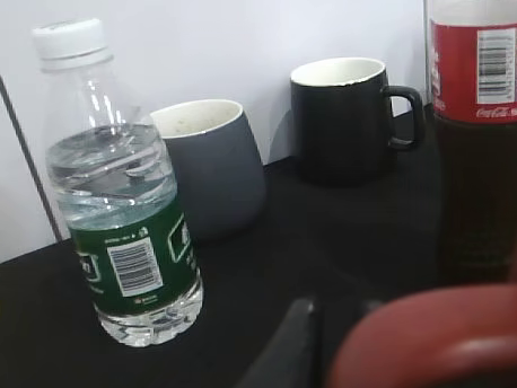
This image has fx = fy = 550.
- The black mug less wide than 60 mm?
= no
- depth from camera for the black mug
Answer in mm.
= 433
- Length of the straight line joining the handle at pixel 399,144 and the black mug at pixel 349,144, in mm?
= 42
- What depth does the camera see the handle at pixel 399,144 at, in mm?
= 446
